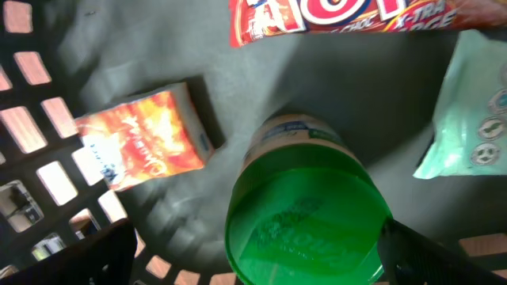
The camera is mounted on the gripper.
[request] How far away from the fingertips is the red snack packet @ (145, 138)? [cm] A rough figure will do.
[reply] My estimate: 10 centimeters.
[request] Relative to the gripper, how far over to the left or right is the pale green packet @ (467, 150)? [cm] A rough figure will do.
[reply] Maybe 12 centimeters right.
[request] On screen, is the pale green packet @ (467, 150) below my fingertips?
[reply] No.
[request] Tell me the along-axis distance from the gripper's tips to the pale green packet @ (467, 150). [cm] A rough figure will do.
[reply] I'd say 6 centimeters.
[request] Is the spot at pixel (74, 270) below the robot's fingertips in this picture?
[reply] Yes.
